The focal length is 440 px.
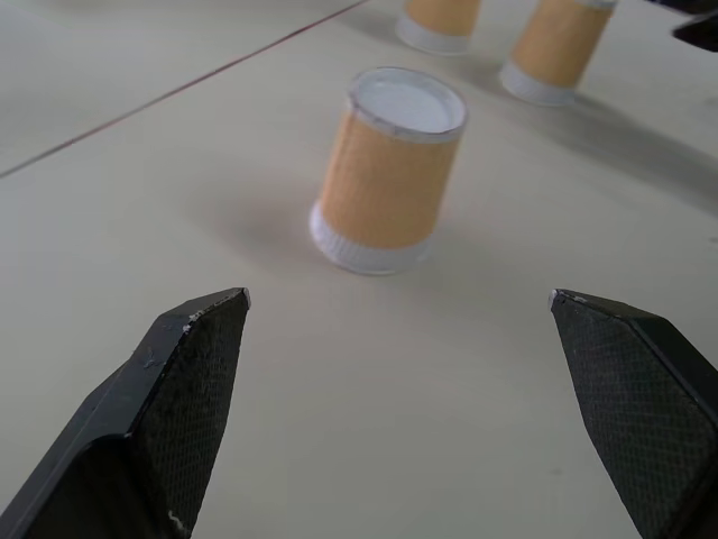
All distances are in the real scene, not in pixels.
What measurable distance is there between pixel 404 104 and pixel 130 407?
180 mm

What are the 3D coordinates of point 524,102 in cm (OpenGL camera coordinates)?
(14.4, 14.7, -38.4)

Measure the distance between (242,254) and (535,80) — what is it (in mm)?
293

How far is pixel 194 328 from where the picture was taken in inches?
2.82

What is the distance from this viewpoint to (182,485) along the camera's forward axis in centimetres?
6.6

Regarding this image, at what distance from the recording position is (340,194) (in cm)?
21.4

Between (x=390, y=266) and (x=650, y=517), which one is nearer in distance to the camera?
(x=650, y=517)

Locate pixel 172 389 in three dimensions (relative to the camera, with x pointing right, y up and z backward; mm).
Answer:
(-27, -17, -64)

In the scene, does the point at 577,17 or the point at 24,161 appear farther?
the point at 577,17

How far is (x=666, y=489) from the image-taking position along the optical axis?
2.42 inches

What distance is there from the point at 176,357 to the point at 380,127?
0.15 metres

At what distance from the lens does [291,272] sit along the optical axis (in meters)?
0.23

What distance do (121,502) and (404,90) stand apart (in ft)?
0.65

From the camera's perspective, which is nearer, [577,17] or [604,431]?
[604,431]

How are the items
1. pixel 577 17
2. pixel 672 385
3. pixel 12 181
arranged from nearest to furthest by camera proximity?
1. pixel 672 385
2. pixel 12 181
3. pixel 577 17

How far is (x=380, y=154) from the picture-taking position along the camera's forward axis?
0.20 metres

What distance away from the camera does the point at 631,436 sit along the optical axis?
69 millimetres

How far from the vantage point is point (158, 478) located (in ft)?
0.20

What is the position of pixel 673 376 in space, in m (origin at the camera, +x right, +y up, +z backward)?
(0.047, -0.016, -0.065)

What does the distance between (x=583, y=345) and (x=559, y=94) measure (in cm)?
35.9

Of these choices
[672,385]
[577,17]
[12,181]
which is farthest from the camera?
[577,17]

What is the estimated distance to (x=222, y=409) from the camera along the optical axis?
82 mm

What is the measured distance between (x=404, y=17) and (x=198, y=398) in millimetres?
415
